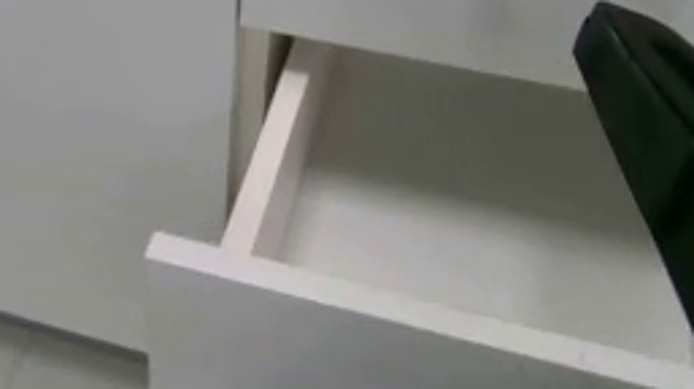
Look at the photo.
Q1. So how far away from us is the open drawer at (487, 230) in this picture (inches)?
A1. approx. 26.7 in

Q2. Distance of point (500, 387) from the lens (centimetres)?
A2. approx. 43.2 cm

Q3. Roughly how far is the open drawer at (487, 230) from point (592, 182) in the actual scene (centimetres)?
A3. approx. 10.4 cm

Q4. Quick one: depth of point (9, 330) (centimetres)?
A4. approx. 90.4 cm

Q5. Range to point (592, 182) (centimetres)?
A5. approx. 72.4 cm

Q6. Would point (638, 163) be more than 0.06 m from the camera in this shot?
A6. yep

